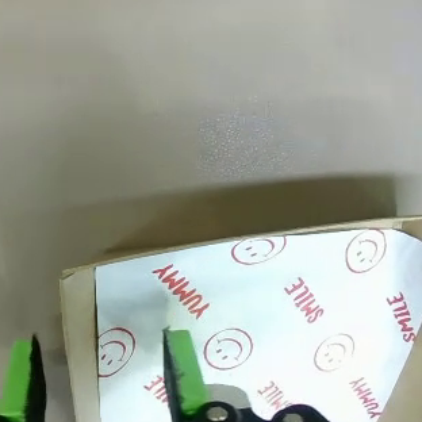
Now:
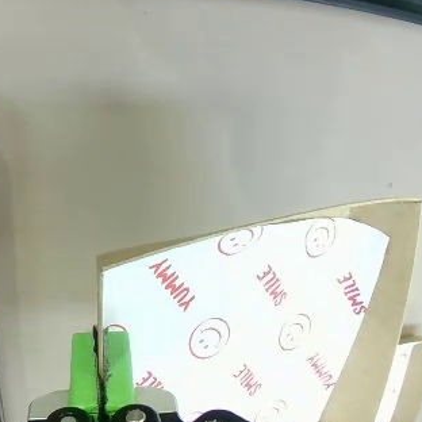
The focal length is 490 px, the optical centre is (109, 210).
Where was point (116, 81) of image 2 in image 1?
[113, 135]
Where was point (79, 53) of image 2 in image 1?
[16, 77]
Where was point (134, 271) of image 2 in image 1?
moved
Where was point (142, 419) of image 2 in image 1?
on the gripper
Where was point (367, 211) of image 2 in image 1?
moved
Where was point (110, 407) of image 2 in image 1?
on the gripper
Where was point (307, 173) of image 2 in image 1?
out of view
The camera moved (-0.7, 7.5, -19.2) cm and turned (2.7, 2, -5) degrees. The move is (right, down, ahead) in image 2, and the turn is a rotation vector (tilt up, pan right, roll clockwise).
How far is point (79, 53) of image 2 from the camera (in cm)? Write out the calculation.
Match in image 1: (16, 77)
Lens distortion: too large to triangulate
Estimated depth ~ 33.0 cm
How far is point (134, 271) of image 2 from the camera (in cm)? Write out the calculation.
Match in image 1: it moved, so can't triangulate
Estimated depth ~ 14.5 cm
